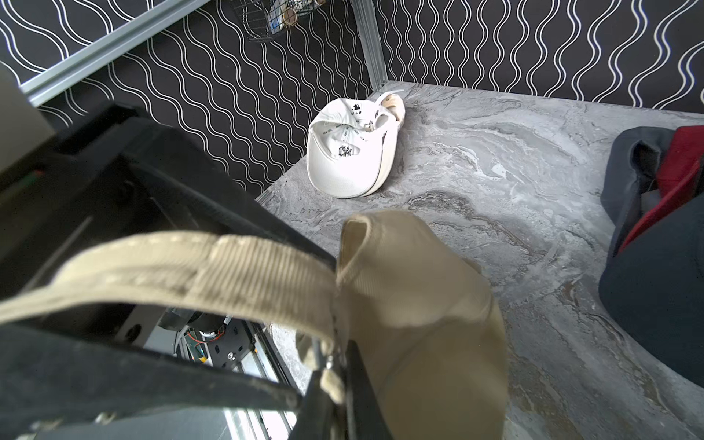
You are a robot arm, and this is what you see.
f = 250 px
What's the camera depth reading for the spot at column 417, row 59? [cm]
74.2
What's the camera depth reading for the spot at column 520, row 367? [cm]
28.7
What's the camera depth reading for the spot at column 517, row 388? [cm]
27.7
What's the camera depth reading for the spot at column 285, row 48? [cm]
66.7
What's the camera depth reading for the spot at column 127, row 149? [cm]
8.1
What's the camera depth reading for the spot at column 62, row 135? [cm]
9.0
